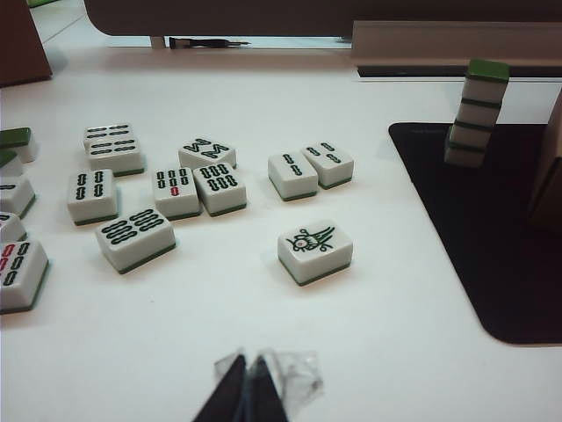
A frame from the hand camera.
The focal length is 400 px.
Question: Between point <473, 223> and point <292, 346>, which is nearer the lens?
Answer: Point <292, 346>

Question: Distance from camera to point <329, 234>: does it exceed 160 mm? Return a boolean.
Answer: True

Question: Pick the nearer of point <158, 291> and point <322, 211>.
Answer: Point <158, 291>

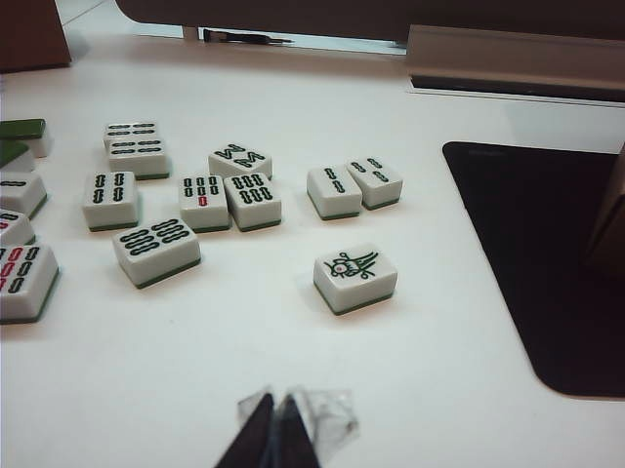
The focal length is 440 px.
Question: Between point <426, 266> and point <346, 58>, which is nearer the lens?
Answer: Point <426, 266>

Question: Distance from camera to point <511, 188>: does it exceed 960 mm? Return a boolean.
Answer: False

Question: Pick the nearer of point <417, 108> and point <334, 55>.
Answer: Point <417, 108>

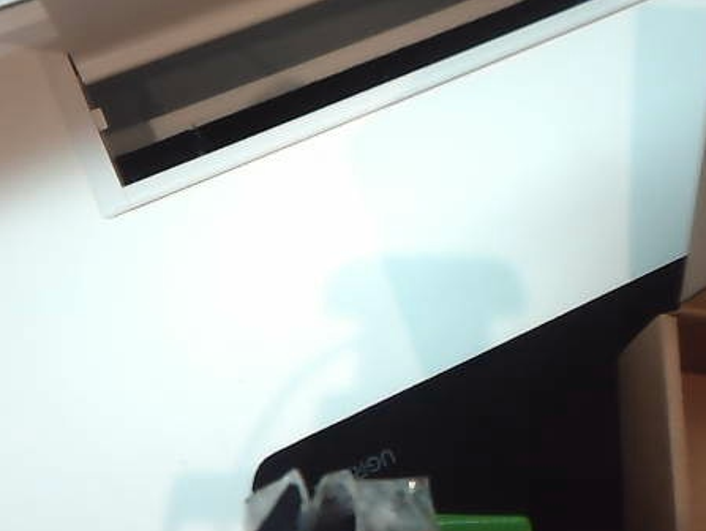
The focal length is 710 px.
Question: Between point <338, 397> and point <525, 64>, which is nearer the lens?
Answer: Point <338, 397>

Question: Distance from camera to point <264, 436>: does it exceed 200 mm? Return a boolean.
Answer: True

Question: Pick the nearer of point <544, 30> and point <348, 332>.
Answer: Point <348, 332>

